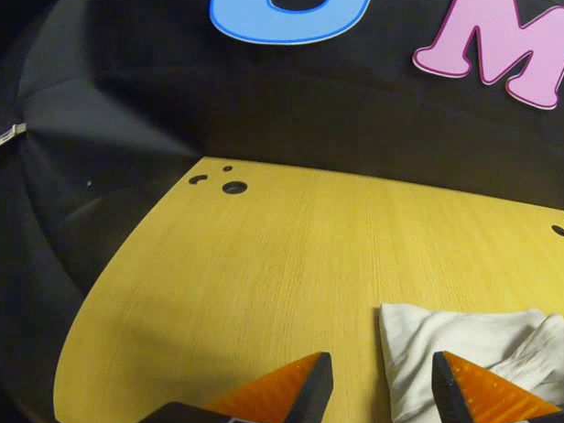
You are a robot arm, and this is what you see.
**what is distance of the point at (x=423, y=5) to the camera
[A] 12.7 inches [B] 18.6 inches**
A

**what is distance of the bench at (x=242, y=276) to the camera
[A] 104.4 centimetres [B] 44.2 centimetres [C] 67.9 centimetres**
B

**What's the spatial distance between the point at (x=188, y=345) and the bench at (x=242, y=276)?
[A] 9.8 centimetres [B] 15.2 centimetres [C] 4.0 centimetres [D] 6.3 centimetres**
B

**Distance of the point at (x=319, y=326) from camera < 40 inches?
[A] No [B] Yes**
B

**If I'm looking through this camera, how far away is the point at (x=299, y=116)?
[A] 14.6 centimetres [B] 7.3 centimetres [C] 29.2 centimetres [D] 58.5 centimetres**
D

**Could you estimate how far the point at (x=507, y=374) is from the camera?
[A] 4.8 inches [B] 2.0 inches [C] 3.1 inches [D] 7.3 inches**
D

